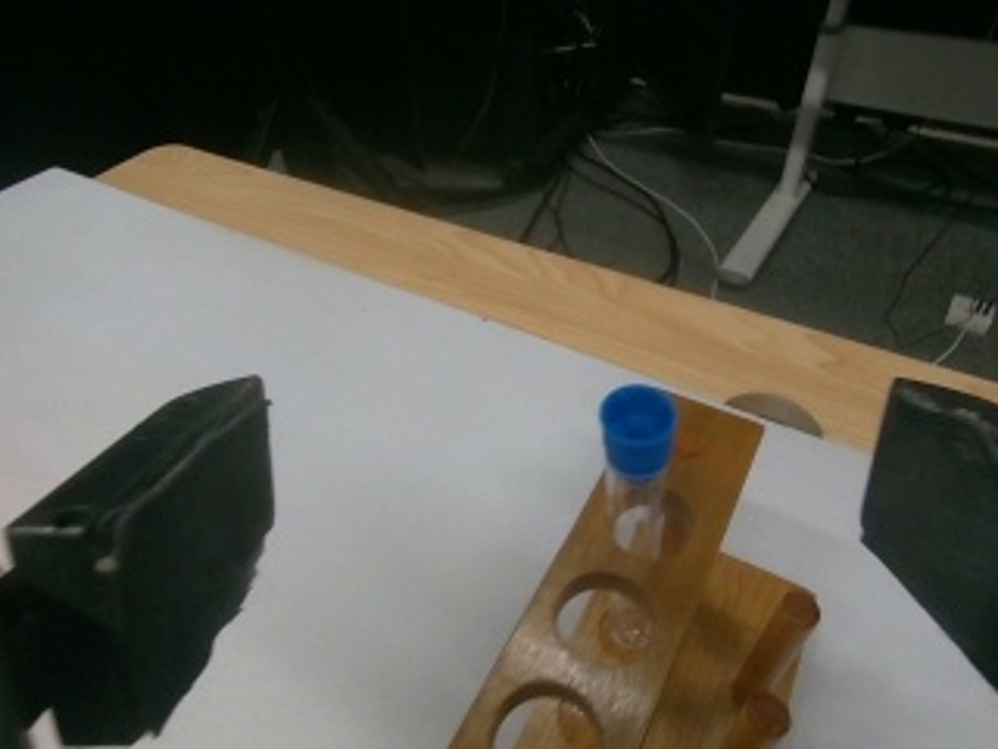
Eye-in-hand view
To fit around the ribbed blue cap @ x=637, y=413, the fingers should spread 0.6 in.
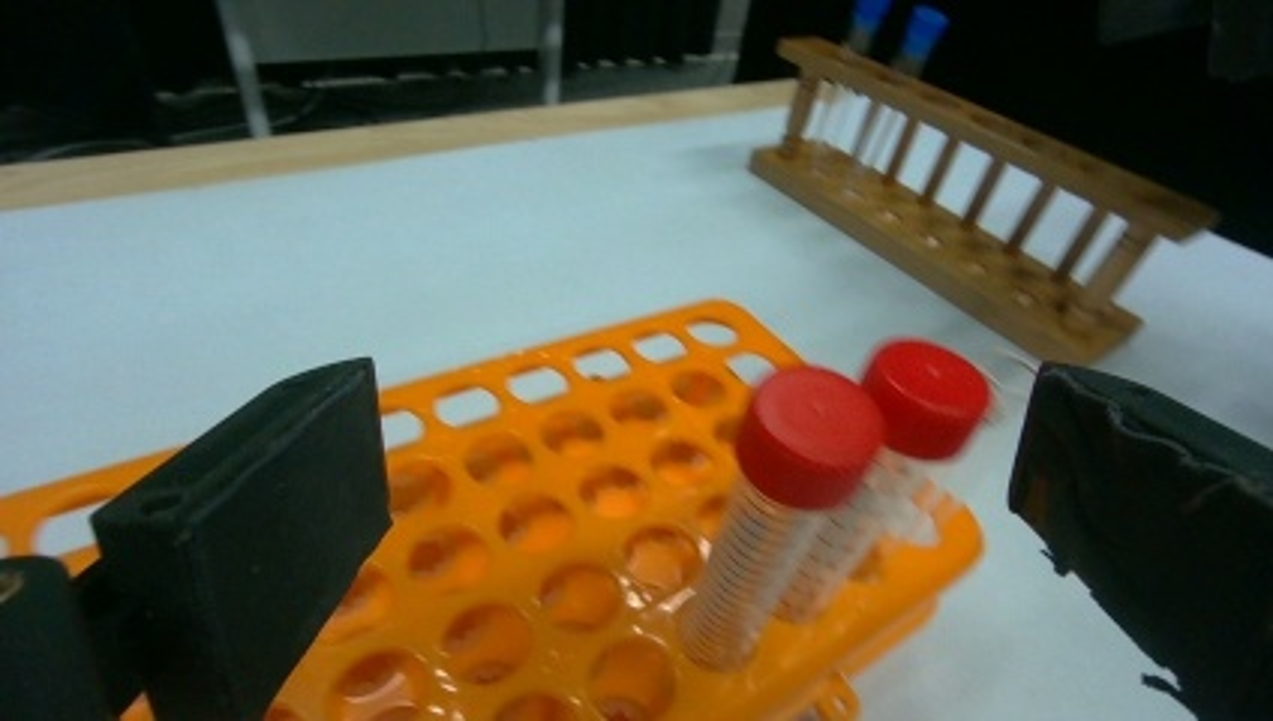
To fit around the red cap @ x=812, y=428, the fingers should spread 0.7 in.
